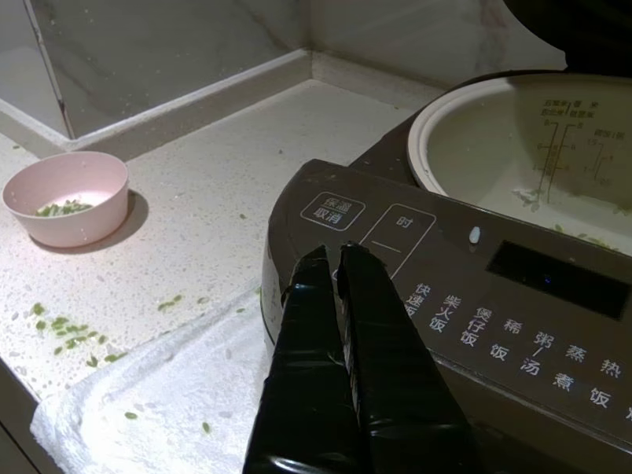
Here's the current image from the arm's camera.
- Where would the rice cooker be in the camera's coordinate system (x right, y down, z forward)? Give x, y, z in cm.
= 21.8, -6.2, 40.4
